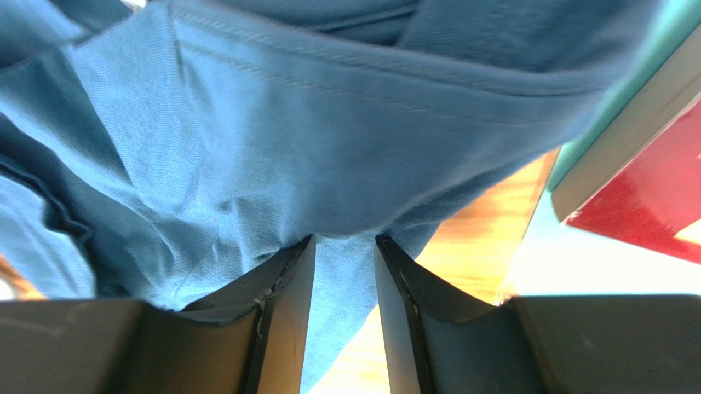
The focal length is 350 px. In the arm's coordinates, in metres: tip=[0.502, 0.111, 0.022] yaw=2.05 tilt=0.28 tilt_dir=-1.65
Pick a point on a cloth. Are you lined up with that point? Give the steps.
Cloth: pixel (230, 126)
Where the gripper would land: (344, 236)
Gap right in the image ≈ -0.037 m
Gap up in the image ≈ 0.052 m
Image right, in the arm's axes = (cos(yaw), sin(yaw)) = (cos(2.05), sin(2.05)) = (-0.461, 0.887)
Image up, in the arm's axes = (-sin(yaw), cos(yaw)) = (-0.887, -0.461)
Move = gap right · image right + gap up · image up = -0.037 · (-0.461, 0.887) + 0.052 · (-0.887, -0.461) = (-0.029, -0.057) m
Goal = tip + move = (0.502, 0.111) + (-0.029, -0.057) = (0.473, 0.054) m
Distance to move = √((-0.029)² + (-0.057)²) = 0.064 m
Lined up (within 0.02 m)? 0.064 ≥ 0.02, so no
